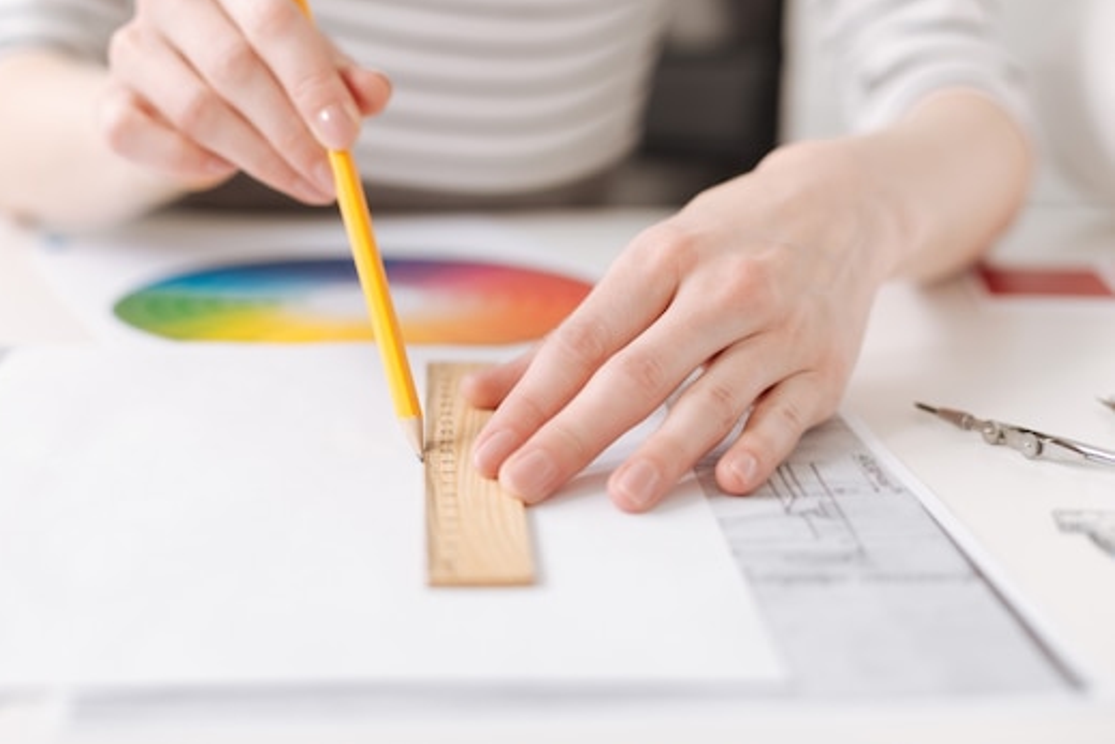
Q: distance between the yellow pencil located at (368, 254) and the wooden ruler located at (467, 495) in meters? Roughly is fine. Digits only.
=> 0.10
